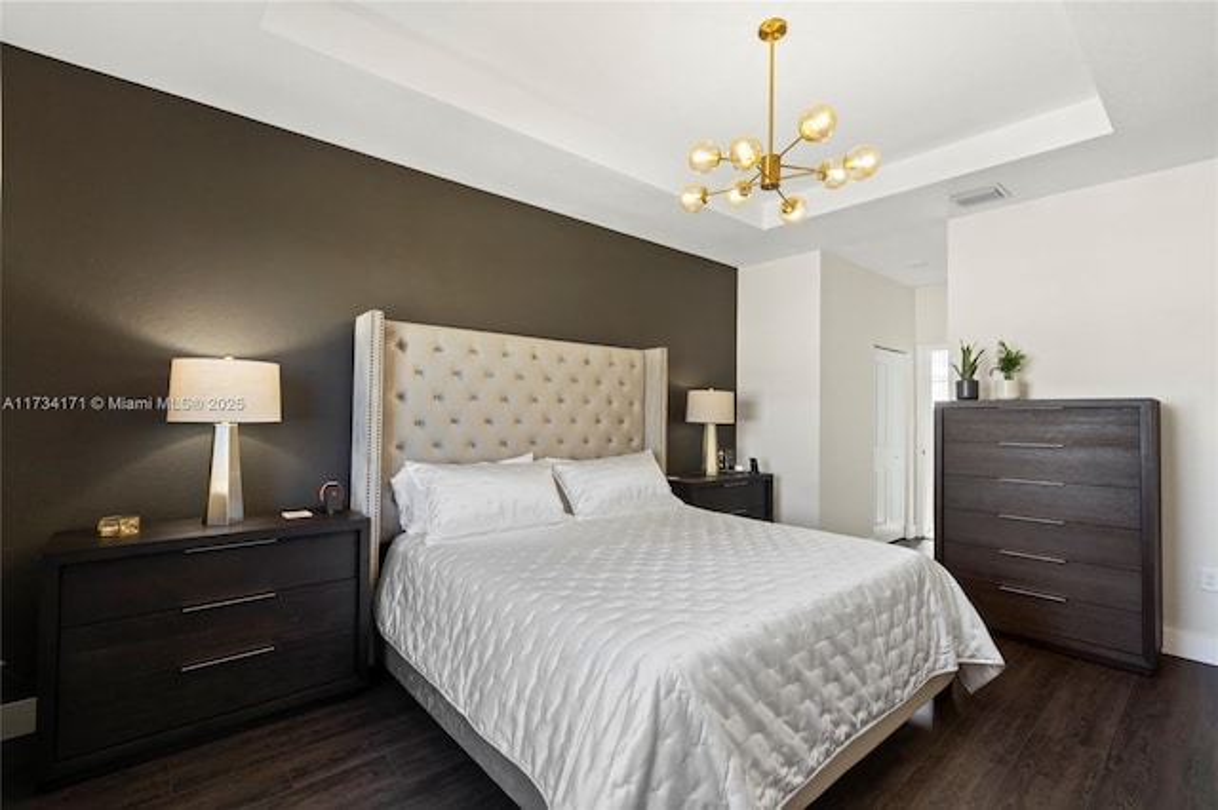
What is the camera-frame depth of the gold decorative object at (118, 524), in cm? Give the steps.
Edges: (96, 526), (140, 525)
Physical size across the line of sight ~ 16.0 cm
Size in the image = sqrt((140 - 96)**2 + (526 - 525)**2) = 44 px
Focal length ~ 560 px
Distance from the camera = focal length * physical size / size in the image = 560 * 16.0 / 44 = 203.6 cm
